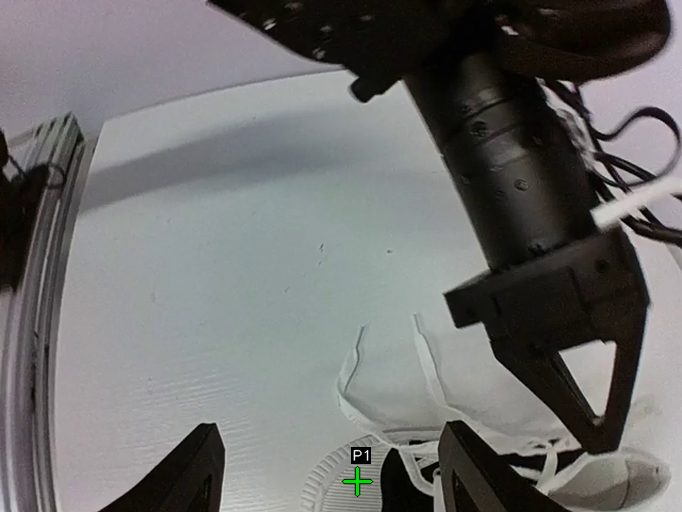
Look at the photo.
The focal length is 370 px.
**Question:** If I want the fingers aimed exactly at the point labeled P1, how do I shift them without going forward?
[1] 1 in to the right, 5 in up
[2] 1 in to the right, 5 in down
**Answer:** 2

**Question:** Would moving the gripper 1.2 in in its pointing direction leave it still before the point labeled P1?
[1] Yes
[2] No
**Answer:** 1

